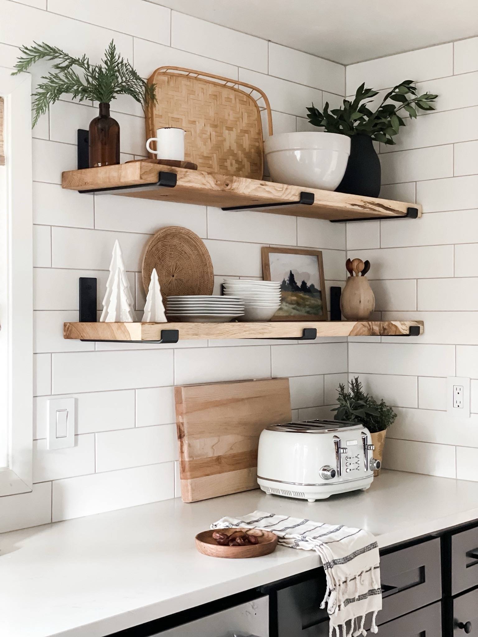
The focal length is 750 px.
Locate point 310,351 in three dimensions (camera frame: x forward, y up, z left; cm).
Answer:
(253, -11, -24)

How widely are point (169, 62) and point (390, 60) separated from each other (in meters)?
0.83

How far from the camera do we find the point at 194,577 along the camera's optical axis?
1451 mm

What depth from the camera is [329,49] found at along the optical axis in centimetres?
246

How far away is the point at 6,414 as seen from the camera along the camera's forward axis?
177 centimetres

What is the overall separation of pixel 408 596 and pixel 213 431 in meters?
0.68

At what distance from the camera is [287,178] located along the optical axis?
2162 millimetres

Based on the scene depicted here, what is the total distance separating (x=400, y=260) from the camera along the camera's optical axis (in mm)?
2504

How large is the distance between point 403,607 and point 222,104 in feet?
4.80

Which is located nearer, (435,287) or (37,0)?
(37,0)

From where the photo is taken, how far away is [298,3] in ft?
6.78

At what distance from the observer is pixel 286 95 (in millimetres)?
2428

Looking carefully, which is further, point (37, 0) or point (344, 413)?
point (344, 413)

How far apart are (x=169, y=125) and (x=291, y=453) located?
968 millimetres

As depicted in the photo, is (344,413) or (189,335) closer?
(189,335)

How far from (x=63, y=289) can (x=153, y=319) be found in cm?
24

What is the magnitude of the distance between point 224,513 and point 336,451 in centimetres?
36

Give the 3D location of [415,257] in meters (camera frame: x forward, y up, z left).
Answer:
(2.46, 0.20, -0.58)

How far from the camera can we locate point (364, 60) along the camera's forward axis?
2.57m

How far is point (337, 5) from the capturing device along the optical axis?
208cm

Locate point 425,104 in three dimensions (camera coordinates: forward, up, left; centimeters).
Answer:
(237, 68, -59)
